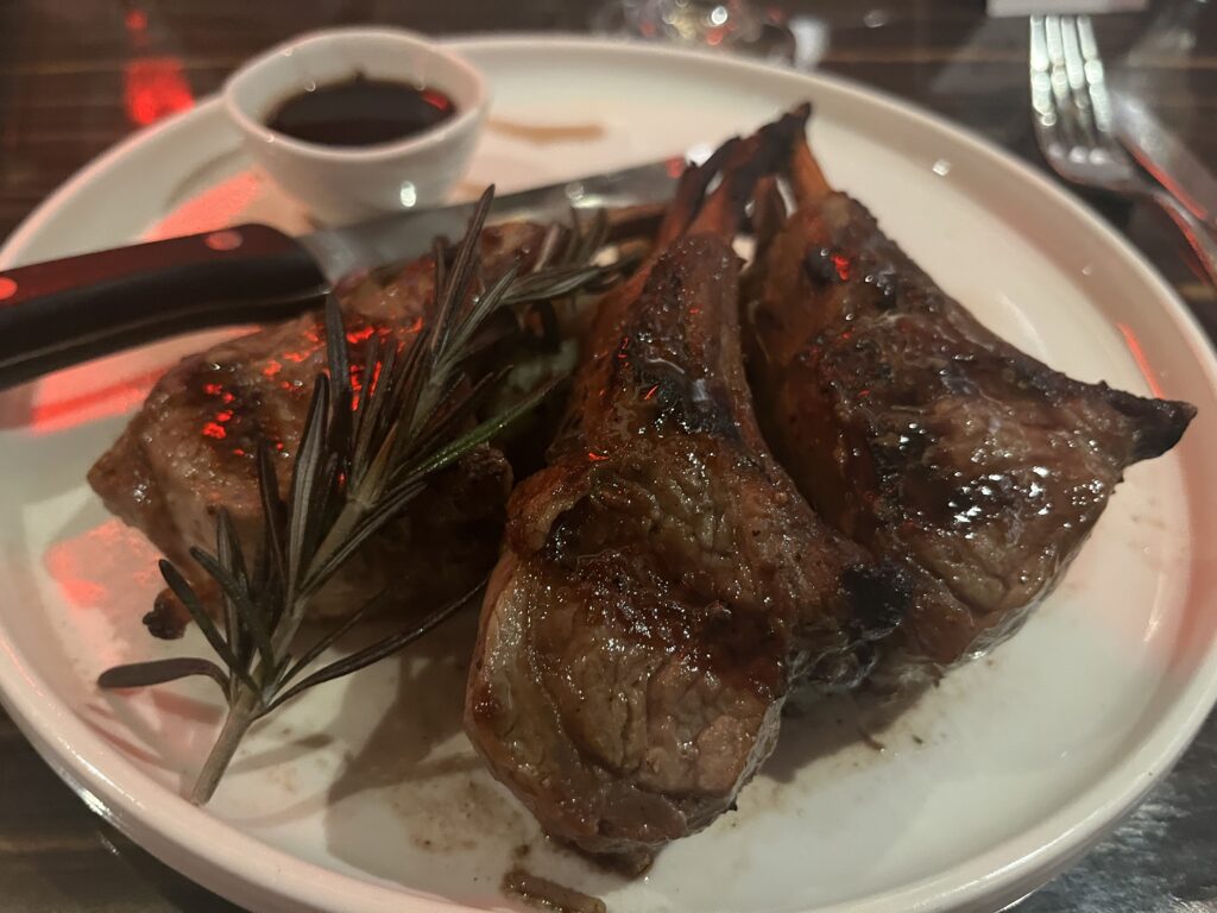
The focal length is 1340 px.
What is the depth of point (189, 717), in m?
0.253
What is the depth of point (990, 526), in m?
0.243
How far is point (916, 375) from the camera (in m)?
0.257
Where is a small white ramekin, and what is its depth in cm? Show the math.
Pixel: (365, 164)
Opposite edges: (224, 104), (474, 136)
Apparent size = sqrt((474 - 224)^2 + (136 - 104)^2) = 252 px
True size ≈ 6.3 cm
Distance from the camera = focal length * true size / apparent size = 1340 * 6.3 / 252 = 33.5 cm
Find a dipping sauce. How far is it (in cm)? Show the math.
Pixel: (361, 112)
Opposite edges: (266, 119), (454, 105)
Apparent size = sqrt((454 - 266)^2 + (119 - 105)^2) = 189 px
True size ≈ 4.8 cm
Distance from the camera = focal length * true size / apparent size = 1340 * 4.8 / 189 = 34.0 cm
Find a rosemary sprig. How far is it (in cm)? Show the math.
Pixel: (355, 490)
Opposite edges: (190, 797), (599, 221)
Apparent size = sqrt((599 - 190)^2 + (797 - 221)^2) = 706 px
True size ≈ 12.6 cm
Distance from the camera = focal length * true size / apparent size = 1340 * 12.6 / 706 = 23.9 cm
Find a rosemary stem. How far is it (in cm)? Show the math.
Pixel: (225, 745)
Opposite edges: (195, 804), (253, 692)
Apparent size = sqrt((253 - 195)^2 + (804 - 692)^2) = 126 px
True size ≈ 2.2 cm
Distance from the camera = focal length * true size / apparent size = 1340 * 2.2 / 126 = 23.4 cm
